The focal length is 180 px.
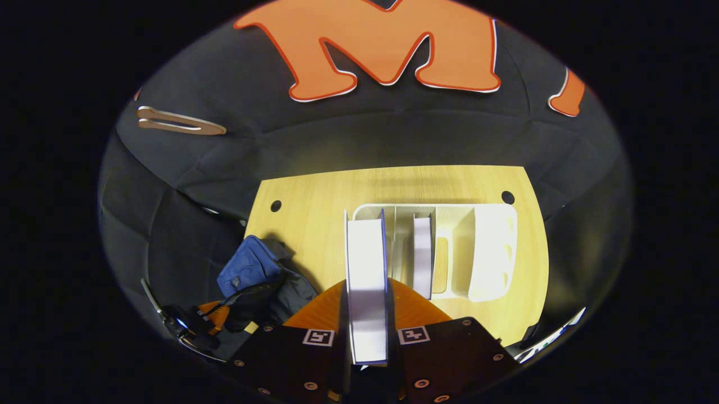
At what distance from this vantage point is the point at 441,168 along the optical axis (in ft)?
1.816

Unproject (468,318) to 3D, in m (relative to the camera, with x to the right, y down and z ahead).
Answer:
(0.055, 0.065, 0.063)

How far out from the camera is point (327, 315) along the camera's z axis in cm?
8.8

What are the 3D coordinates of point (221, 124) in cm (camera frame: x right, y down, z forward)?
(-31.7, -21.1, 28.0)

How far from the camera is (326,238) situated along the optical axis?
0.539m

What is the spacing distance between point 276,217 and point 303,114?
44.7 cm

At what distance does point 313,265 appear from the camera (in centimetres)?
51.3

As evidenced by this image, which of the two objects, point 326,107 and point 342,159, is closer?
point 326,107

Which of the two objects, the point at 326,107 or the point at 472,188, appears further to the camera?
the point at 472,188

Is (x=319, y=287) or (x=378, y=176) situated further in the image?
(x=378, y=176)

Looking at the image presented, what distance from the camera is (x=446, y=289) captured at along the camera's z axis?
40.2 cm

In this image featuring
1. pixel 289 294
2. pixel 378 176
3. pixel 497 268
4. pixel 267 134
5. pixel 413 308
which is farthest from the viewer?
pixel 378 176

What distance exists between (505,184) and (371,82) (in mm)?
556

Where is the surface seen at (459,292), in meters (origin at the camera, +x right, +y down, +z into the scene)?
(0.236, 0.233, 0.346)

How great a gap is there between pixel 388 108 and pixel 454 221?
0.318m

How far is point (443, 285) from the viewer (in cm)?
40.8

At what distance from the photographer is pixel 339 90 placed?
241 millimetres

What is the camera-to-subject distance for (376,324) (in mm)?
108

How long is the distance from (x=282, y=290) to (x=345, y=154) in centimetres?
49.8

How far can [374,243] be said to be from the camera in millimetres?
137

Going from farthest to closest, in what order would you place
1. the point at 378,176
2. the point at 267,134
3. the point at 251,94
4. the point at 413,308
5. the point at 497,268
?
1. the point at 378,176
2. the point at 267,134
3. the point at 497,268
4. the point at 251,94
5. the point at 413,308

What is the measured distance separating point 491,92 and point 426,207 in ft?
0.943

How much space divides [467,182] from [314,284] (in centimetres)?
60.2
